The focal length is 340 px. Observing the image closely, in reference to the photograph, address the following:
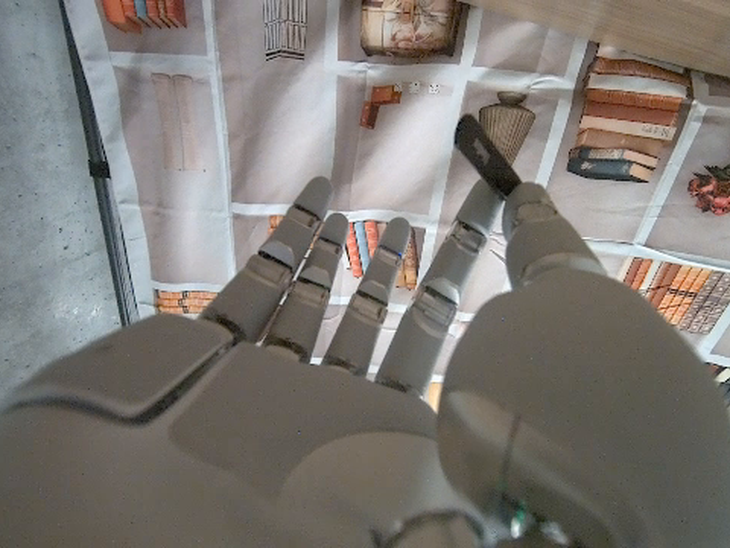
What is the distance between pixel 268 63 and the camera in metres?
0.513

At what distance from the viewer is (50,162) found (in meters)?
0.610

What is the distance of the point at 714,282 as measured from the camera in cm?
51.3

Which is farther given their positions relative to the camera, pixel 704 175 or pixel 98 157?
pixel 98 157

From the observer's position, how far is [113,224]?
660 millimetres

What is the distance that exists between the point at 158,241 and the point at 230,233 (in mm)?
144

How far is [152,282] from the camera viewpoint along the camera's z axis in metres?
0.694

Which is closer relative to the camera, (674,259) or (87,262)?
(674,259)

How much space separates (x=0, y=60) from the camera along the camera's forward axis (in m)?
0.514

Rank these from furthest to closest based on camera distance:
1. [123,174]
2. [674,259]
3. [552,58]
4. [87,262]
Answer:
[87,262]
[123,174]
[674,259]
[552,58]

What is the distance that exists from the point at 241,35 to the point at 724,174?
71.4 cm

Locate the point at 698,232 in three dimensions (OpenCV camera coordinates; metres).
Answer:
(0.509, -0.058, 0.492)

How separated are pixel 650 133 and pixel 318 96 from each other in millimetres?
475

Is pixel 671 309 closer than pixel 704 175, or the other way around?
pixel 704 175

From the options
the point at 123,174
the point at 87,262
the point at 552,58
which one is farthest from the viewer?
the point at 87,262

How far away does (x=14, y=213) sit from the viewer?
1.866 ft

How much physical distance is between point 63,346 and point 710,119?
45.17 inches

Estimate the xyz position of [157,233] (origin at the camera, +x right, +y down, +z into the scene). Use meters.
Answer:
(-0.383, -0.068, 0.650)

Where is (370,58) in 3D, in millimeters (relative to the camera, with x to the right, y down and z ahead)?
(9, -281, 489)

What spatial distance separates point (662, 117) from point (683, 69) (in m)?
0.059

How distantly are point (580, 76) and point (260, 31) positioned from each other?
1.476 feet

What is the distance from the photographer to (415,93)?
48.8 centimetres

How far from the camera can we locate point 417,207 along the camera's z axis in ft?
1.817
